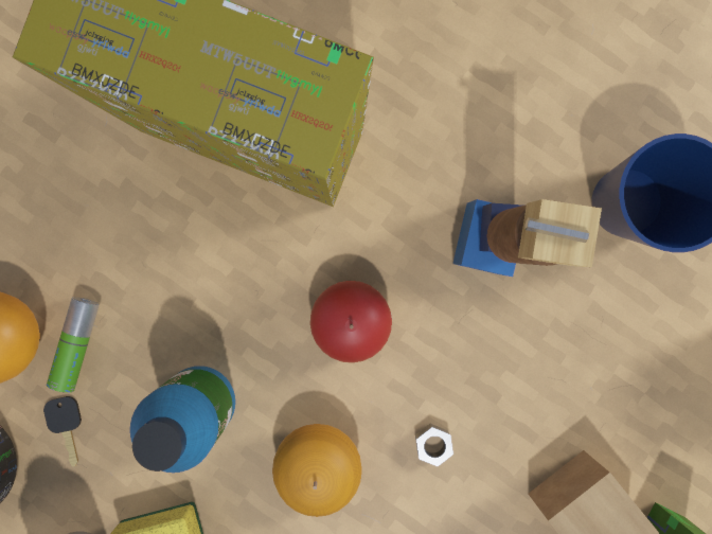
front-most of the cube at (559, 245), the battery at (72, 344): the cube
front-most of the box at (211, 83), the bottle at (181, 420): the box
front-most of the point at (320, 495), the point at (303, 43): the point at (303, 43)
